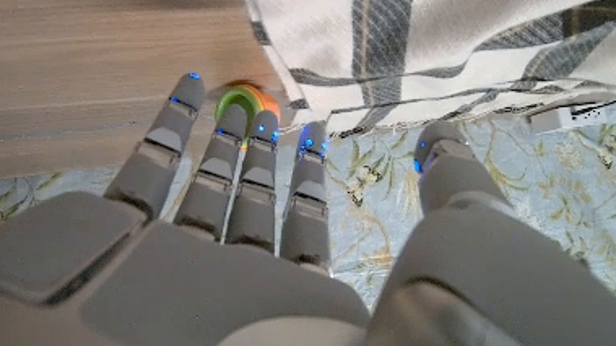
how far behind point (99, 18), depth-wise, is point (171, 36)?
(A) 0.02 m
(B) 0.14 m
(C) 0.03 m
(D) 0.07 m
C
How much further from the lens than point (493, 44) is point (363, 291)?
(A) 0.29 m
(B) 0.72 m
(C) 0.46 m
C
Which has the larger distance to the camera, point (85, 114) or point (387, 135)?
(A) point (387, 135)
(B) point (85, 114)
A
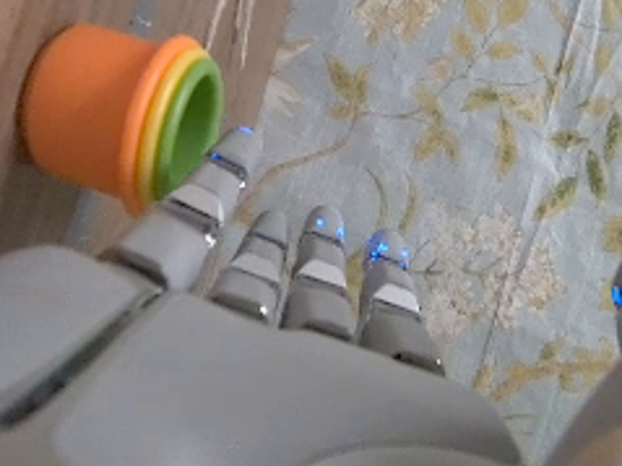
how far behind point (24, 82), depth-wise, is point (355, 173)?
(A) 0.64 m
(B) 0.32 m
B
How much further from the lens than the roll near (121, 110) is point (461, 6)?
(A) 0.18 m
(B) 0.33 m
B
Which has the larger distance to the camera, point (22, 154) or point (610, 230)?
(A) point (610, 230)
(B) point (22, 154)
A
